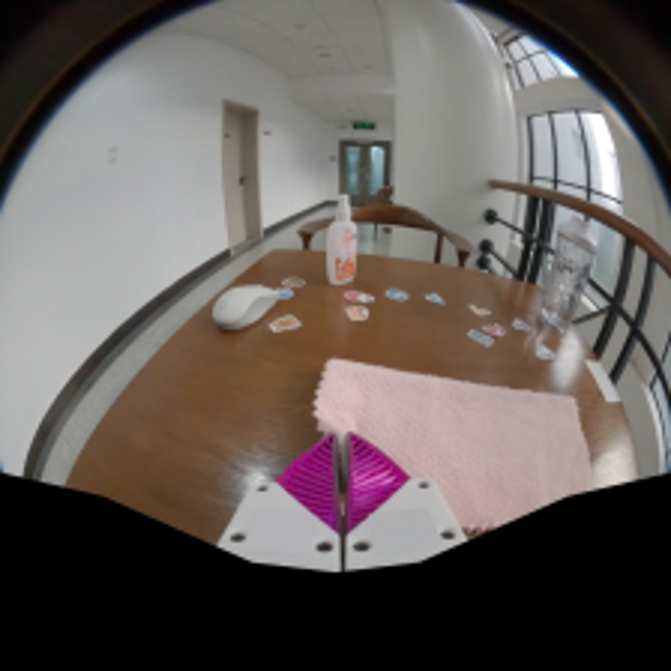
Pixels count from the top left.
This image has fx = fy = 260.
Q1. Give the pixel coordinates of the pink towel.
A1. (474, 438)

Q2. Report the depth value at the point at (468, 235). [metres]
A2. 1.261 meters.

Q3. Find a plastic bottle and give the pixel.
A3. (342, 250)

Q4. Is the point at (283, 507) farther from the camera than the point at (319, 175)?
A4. No.

